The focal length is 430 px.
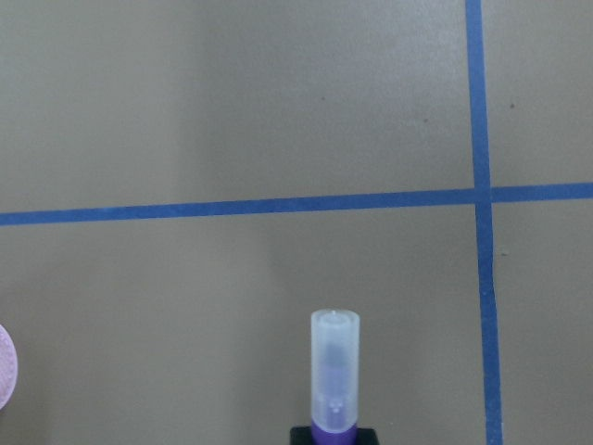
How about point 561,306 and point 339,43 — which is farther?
point 339,43

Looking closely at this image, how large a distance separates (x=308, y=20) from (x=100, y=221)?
213mm

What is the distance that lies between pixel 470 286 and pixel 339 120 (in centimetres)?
14.1

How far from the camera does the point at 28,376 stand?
331 mm

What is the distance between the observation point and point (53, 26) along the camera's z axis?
0.339m

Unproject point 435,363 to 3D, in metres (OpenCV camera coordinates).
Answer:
(0.091, 0.094, 0.280)

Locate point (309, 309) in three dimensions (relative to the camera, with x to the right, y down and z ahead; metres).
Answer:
(0.009, 0.061, 0.295)

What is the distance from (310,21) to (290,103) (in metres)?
0.060

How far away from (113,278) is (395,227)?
0.210m

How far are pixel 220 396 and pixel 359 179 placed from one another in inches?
7.14

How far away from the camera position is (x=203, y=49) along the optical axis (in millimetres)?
316

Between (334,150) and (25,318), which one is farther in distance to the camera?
(25,318)

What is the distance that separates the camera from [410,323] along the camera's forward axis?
28.4cm

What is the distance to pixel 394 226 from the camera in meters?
0.288

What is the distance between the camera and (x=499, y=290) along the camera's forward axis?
10.82 inches

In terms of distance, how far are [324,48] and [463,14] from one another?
0.311ft

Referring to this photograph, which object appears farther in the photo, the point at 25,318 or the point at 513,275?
the point at 25,318

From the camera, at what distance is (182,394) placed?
0.309 m

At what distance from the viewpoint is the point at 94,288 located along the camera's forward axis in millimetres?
324

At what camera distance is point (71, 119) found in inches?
13.10

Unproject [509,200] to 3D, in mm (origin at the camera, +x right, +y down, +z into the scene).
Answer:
(137, -13, 276)
